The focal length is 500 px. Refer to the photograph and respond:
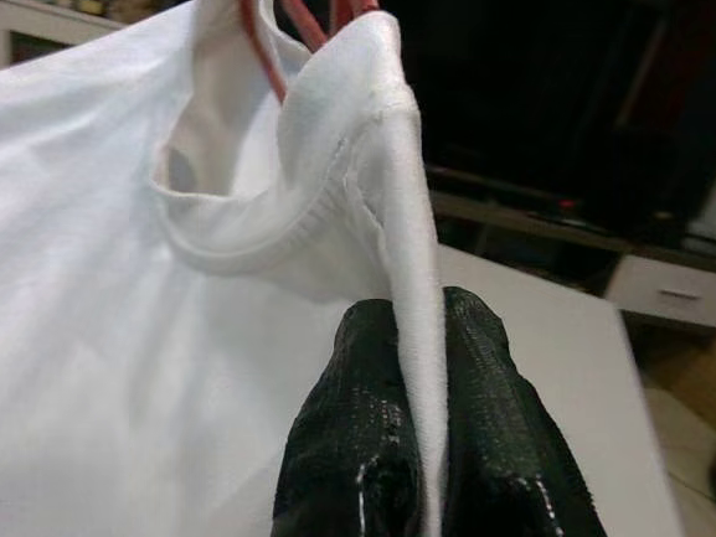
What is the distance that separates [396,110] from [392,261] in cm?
2.3

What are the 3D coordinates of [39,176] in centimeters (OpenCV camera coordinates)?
(-12.2, -3.5, 19.1)

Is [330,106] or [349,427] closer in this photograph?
[349,427]

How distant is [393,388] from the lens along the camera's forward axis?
0.207 ft

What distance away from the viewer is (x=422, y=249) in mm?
71

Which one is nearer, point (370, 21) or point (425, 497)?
point (425, 497)

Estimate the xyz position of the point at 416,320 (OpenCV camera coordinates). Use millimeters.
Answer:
(8, 7, 68)

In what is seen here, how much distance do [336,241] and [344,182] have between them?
14 millimetres

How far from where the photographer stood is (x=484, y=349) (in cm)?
6.7

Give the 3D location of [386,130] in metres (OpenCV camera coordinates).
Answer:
(0.004, -0.020, 0.073)

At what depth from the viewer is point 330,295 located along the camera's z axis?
0.112m

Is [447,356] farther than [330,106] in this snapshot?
No

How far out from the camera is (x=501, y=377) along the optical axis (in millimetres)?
64

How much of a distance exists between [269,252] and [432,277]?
0.067 metres

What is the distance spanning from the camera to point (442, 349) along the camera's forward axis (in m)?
0.068

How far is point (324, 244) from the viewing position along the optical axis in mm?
107

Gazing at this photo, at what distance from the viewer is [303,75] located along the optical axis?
0.330ft

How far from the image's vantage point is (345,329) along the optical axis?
0.237 ft
